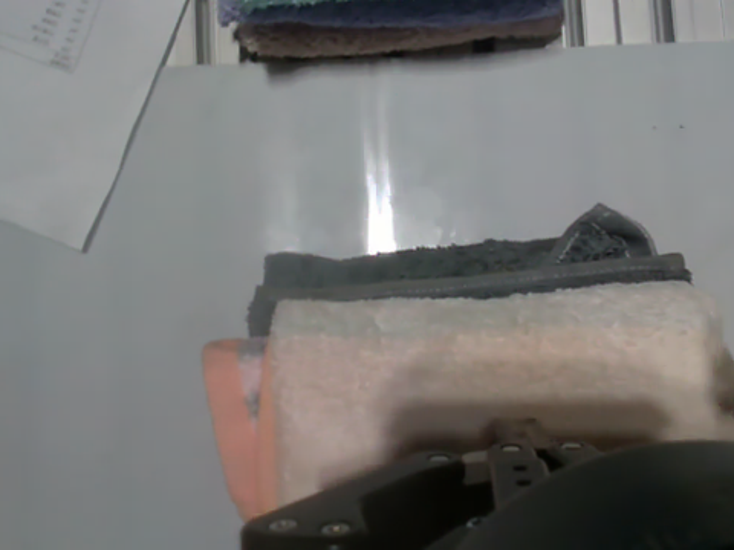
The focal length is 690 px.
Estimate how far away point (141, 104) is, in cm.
34.2
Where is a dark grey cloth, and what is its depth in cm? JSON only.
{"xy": [600, 254], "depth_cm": 28.9}
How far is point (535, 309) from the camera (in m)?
0.253
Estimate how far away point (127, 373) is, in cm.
32.9
